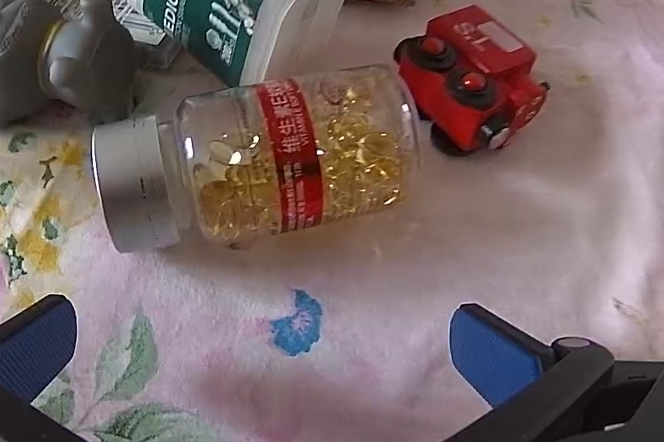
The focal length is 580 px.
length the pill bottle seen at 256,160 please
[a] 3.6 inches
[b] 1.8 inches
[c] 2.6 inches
[a]
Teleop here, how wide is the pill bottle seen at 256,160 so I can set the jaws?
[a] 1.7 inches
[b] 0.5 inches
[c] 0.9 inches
[a]
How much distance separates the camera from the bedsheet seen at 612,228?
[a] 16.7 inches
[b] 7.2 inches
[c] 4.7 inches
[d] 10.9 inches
[b]
